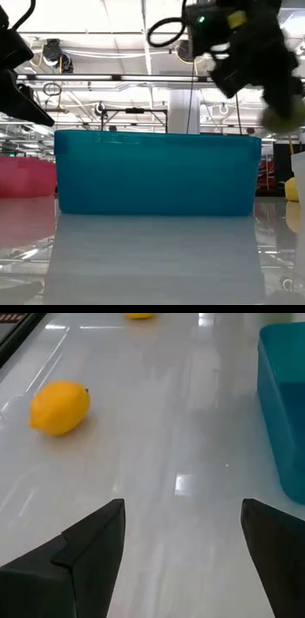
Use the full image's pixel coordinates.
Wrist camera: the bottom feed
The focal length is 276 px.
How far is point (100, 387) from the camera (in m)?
0.366
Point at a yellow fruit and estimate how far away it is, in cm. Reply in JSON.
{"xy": [59, 406], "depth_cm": 28.3}
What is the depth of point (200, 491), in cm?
25.2
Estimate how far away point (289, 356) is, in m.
0.304
